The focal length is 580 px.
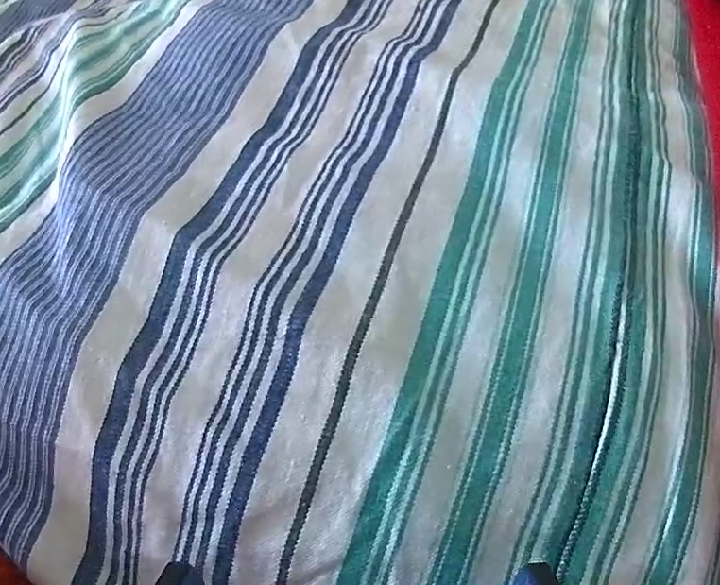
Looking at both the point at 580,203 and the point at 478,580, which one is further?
the point at 580,203

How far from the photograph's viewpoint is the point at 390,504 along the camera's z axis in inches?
5.00

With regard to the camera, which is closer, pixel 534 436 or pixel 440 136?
pixel 534 436

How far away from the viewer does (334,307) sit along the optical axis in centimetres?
15.2

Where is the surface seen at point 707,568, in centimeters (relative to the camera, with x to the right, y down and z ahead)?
(8.2, 5.9, 10.7)

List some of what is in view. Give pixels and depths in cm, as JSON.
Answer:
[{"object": "striped bedspread", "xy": [268, 268], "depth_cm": 16.1}]

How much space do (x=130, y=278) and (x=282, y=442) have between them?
0.070 meters

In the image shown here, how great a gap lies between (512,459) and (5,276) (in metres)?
0.168

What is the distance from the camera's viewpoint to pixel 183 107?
0.209 m

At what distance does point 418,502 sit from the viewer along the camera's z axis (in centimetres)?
12.6

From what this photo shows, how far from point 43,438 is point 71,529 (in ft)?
0.090

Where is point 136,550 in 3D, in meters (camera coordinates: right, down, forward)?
(-0.059, 0.065, 0.134)

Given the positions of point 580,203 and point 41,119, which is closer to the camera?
point 580,203

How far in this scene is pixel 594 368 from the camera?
13.5 cm

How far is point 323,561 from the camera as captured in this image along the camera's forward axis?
0.125m

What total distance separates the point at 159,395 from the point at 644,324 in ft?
0.423

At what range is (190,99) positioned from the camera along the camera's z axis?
0.692 ft

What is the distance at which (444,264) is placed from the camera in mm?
157
